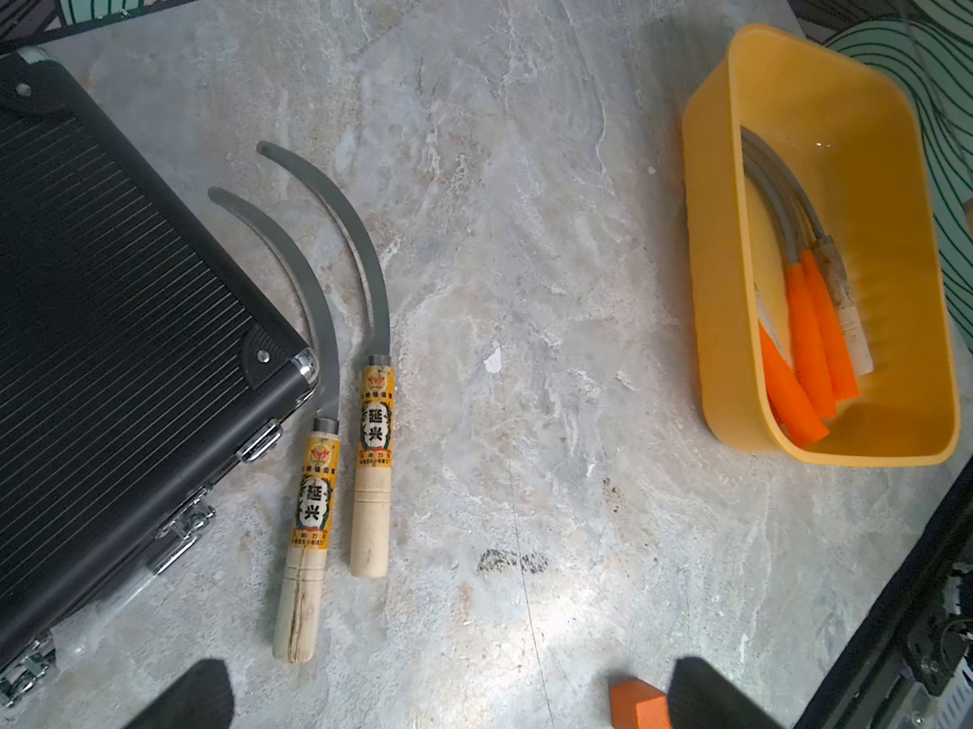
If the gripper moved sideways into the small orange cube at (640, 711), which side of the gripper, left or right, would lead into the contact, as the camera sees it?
Right.
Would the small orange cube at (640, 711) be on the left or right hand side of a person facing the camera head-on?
Left.
